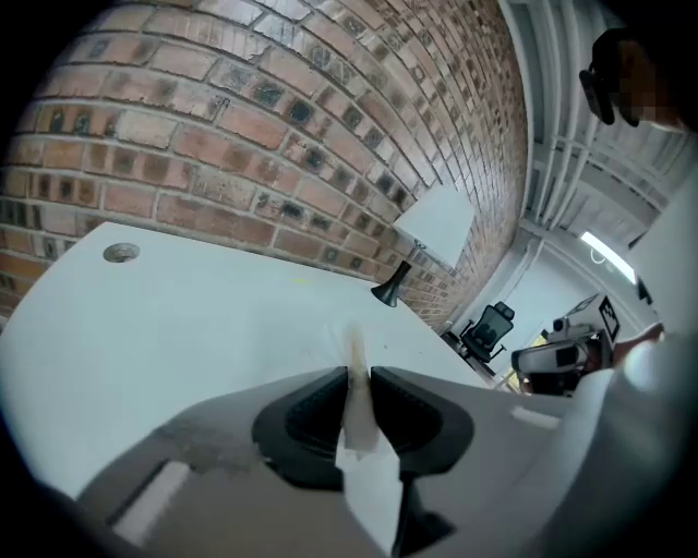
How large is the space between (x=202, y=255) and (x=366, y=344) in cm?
31.8

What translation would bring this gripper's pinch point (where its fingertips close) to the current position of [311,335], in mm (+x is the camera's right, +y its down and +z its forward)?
(-68, 16, 112)

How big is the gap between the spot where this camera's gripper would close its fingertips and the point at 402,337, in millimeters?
276

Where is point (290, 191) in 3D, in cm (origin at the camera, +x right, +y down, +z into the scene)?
(-12.7, -18.9, 29.2)

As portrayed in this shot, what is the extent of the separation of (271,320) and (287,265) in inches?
7.33

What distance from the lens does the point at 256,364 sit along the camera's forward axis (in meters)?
0.14

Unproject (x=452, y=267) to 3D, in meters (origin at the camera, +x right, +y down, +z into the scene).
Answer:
(0.261, -0.048, 0.402)

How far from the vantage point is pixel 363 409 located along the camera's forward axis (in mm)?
96

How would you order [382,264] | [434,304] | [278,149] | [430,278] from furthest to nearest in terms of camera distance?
[434,304]
[430,278]
[382,264]
[278,149]

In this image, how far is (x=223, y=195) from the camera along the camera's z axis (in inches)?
8.97

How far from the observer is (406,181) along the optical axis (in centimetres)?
42.4

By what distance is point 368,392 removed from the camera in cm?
10.2

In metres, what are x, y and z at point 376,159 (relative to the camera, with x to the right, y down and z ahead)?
(0.055, -0.305, 0.340)

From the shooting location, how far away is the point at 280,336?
0.624ft

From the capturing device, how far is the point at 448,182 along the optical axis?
517mm

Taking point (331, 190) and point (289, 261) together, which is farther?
point (289, 261)

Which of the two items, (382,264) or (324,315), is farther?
(382,264)

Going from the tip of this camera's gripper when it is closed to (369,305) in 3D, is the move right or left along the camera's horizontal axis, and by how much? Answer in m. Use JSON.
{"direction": "right", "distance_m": 0.030}

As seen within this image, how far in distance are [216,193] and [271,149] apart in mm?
124

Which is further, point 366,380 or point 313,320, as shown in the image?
point 313,320

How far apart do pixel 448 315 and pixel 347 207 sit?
2060mm

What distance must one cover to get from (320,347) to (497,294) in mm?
3421

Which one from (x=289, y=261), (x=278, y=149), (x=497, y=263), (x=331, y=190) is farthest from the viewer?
(x=497, y=263)

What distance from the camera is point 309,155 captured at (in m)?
0.27

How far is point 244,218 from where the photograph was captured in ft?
0.90

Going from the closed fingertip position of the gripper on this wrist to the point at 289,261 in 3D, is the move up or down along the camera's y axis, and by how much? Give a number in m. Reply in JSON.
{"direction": "up", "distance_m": 0.113}

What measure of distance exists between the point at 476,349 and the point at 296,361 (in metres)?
2.65
